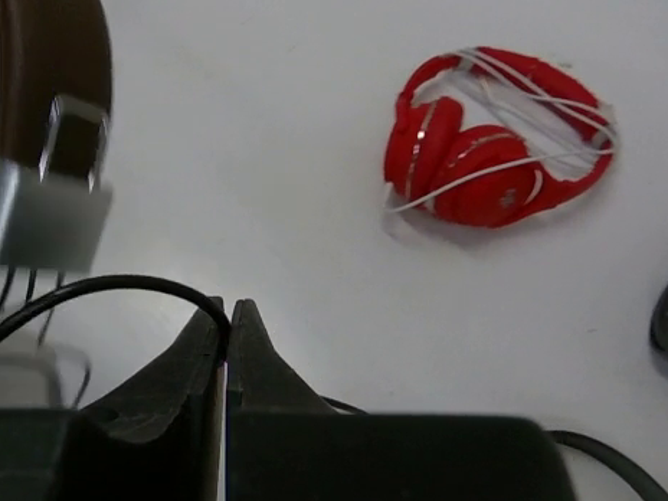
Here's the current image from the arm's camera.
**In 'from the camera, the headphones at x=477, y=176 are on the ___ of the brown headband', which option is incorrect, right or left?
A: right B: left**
B

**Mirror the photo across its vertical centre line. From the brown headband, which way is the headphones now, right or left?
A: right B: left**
B

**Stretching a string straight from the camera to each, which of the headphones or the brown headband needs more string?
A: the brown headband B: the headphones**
B

